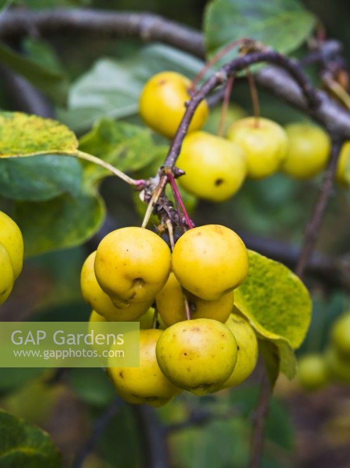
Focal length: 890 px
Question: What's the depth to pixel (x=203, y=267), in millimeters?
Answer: 265 mm.

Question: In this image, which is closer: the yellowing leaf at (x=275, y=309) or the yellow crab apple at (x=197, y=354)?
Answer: The yellow crab apple.

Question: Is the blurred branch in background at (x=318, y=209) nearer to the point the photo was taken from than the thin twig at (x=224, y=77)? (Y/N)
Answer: N.

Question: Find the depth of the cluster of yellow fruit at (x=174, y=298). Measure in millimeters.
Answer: 283 mm.

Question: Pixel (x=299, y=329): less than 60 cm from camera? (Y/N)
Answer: Y.

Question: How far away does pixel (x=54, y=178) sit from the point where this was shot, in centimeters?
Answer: 36.8 cm.

